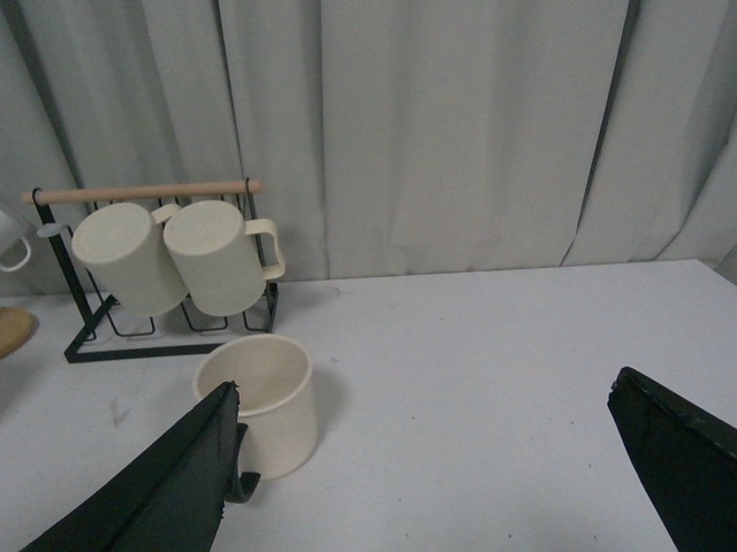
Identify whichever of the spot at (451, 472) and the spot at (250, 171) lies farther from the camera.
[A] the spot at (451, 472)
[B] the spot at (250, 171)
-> B
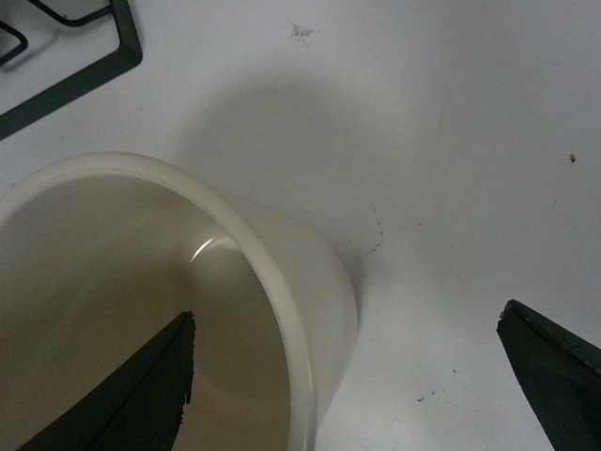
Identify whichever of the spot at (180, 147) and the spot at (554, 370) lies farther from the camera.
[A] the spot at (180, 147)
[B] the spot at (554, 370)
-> A
